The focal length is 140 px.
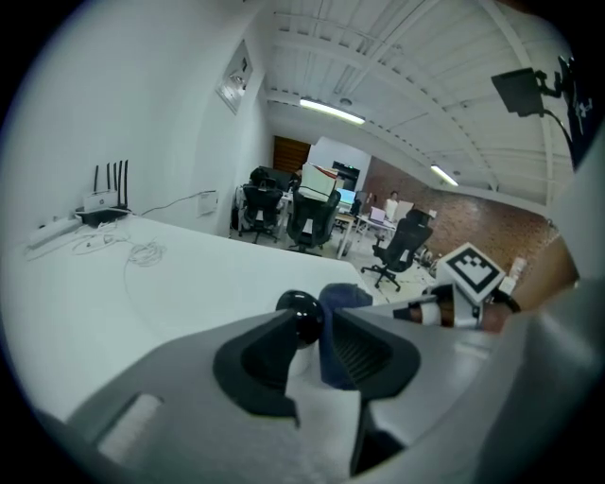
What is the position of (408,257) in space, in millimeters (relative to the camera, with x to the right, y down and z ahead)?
(1278, 217, 1601)

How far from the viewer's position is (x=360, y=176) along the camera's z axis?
480.5 centimetres

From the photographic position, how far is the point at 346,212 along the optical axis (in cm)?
236.2

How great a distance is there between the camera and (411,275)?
2466mm

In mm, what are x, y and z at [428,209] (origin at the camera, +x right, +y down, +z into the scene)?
(4186, -1090, 4067)

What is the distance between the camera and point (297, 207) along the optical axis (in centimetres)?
154.4

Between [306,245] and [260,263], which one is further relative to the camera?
[306,245]

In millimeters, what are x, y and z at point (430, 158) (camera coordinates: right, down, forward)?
(3269, -2209, 2814)

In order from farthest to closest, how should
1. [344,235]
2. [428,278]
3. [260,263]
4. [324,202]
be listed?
[428,278] > [344,235] > [324,202] > [260,263]

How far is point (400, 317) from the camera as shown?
0.12 m

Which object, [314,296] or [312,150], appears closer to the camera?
[314,296]

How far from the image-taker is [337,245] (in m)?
2.87

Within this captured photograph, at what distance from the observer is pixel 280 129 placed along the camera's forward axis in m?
3.36

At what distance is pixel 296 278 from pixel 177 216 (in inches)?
38.37

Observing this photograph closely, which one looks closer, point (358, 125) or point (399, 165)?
point (358, 125)

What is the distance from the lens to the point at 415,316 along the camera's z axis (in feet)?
0.37

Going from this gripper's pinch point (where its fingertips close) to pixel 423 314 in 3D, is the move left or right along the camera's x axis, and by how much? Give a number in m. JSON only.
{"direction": "right", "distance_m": 0.107}

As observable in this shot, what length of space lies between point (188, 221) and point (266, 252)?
912 millimetres

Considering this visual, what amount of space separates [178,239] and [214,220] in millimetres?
1136

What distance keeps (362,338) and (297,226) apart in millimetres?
1538

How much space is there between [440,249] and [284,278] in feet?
16.98

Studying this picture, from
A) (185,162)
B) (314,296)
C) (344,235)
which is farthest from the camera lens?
(344,235)

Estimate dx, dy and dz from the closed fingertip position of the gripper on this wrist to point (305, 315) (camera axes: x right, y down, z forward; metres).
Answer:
(-0.011, 0.018, 0.018)

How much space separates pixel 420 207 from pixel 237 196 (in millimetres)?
5735

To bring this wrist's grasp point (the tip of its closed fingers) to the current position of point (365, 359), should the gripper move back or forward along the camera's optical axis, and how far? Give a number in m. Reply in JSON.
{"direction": "back", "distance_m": 0.049}

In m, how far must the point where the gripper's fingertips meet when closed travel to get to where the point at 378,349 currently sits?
0.06

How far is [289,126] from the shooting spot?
2996mm
